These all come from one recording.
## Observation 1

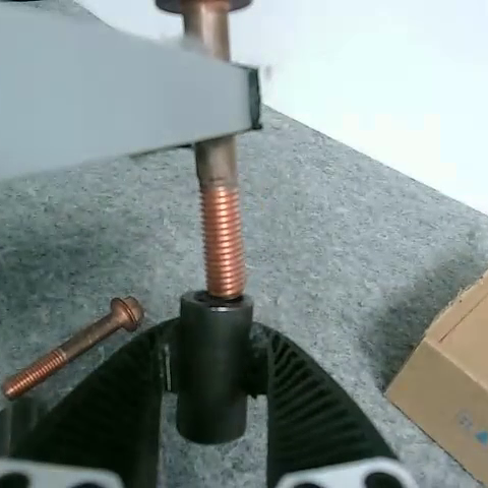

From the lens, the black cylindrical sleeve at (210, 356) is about four inches away.
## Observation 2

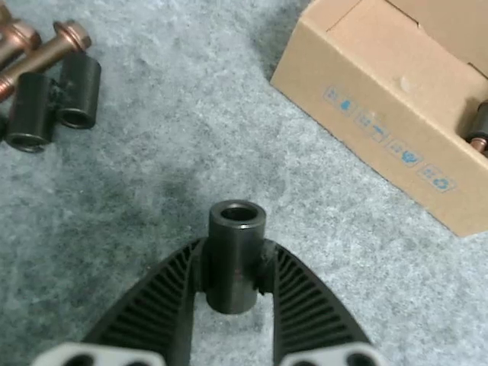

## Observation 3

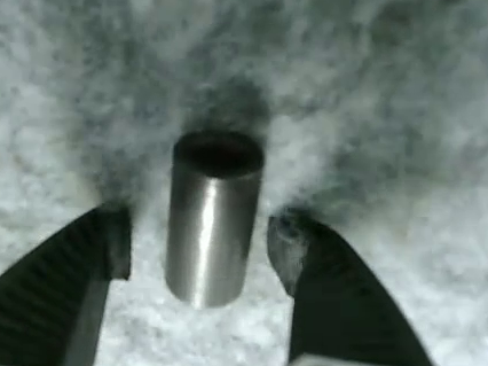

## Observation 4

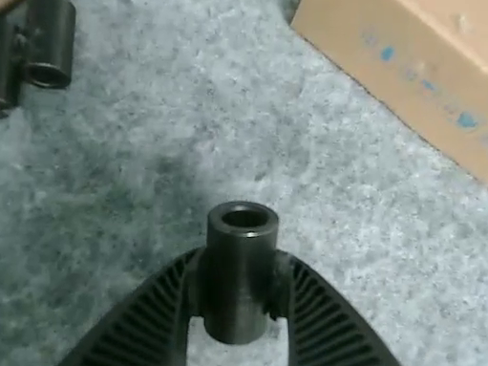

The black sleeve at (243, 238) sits four inches from the camera.
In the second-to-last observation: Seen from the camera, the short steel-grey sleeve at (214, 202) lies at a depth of four inches.
